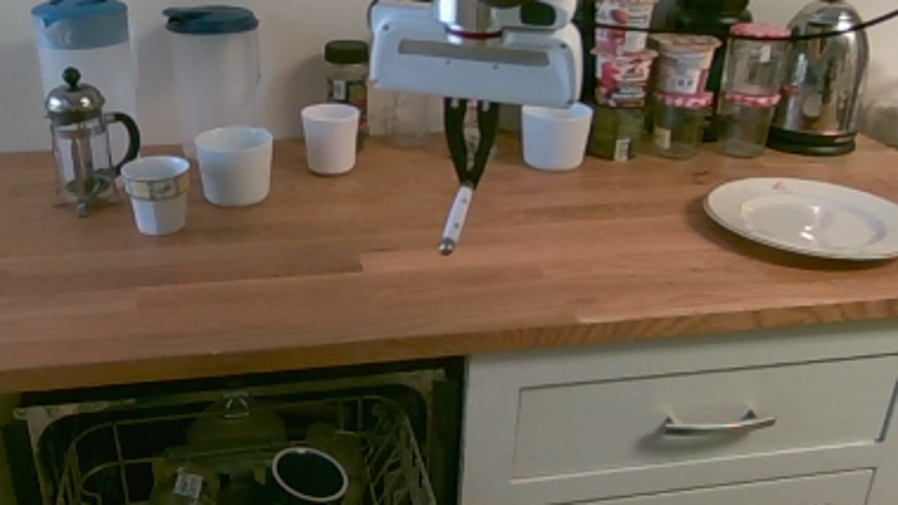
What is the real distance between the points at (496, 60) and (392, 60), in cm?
10.0
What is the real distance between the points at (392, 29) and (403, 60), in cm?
3.1
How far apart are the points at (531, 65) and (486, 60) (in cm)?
4.1
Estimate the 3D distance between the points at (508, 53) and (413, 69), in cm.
9.1
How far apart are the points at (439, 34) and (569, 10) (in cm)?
12.0
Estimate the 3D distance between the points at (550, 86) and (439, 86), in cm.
10.4
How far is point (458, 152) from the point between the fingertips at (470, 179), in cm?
3.7
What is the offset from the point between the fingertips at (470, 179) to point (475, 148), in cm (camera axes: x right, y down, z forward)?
0.1, -2.8, -3.2
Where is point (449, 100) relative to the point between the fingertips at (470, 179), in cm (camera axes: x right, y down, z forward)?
-2.6, -7.2, -4.9
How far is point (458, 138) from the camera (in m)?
0.930
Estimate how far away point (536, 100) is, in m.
0.878
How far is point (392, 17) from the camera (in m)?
0.882
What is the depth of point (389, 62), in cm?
90.5
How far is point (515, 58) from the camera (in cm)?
86.6
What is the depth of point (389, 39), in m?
0.892
